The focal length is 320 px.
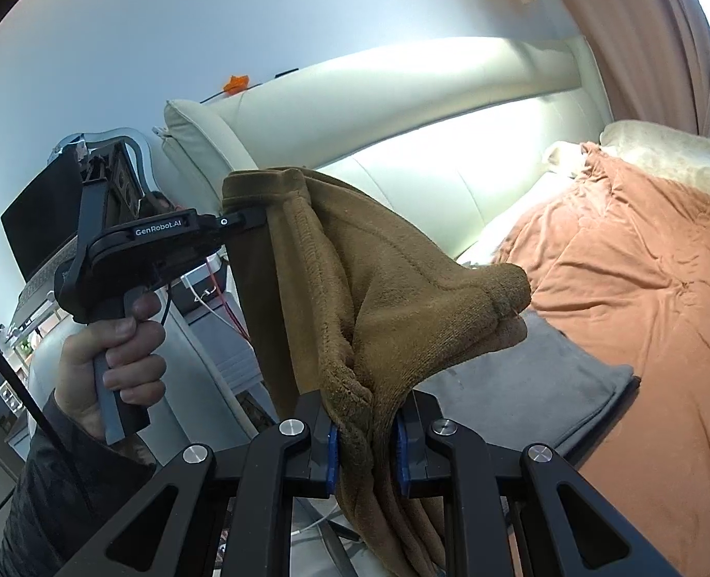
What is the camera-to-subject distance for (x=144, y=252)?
15.6cm

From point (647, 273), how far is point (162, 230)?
76.8cm

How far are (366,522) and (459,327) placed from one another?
75 millimetres

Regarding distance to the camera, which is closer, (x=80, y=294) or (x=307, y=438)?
(x=307, y=438)

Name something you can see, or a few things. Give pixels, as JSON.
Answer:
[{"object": "rust-orange blanket", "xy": [669, 266]}, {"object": "brown fleece garment", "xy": [370, 287]}, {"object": "grey garment", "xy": [514, 380]}, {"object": "bed", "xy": [680, 426]}]

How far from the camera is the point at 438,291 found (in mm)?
107

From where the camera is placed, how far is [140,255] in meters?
0.156

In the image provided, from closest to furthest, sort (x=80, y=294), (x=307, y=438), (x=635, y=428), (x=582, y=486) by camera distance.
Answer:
(x=582, y=486) < (x=307, y=438) < (x=80, y=294) < (x=635, y=428)

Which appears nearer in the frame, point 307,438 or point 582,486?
point 582,486

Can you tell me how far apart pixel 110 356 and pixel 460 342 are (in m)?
0.180

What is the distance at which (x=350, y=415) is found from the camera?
3.41 inches

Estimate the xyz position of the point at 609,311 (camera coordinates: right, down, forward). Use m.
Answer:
(0.454, 0.040, 0.465)

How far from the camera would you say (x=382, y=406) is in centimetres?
8.9

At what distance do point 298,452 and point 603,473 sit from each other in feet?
1.258

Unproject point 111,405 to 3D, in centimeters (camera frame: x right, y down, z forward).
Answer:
(-14.4, 6.7, 14.7)

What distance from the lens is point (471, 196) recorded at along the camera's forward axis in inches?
33.85

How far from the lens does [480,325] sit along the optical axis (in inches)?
3.61

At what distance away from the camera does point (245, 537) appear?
0.045 m
